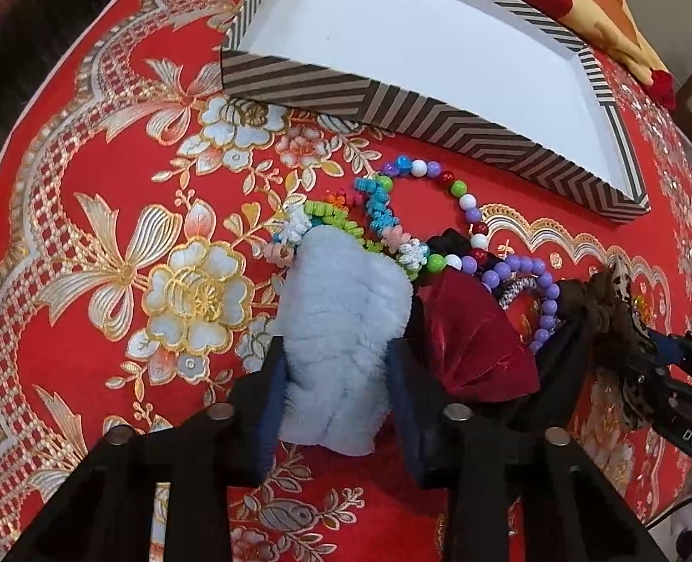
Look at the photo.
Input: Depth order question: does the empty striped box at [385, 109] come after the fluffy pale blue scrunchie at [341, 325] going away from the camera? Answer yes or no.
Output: yes
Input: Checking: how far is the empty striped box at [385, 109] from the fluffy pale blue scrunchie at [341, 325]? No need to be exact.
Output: around 5 inches
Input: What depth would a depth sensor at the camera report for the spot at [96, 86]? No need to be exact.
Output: around 6 inches
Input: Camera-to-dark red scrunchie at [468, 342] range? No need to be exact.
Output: around 5 inches
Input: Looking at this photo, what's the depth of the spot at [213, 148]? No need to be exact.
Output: around 6 inches
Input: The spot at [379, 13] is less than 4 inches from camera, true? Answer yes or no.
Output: no
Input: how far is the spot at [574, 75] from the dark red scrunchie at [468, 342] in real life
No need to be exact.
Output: around 14 inches
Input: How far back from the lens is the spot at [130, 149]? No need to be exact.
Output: around 6 inches
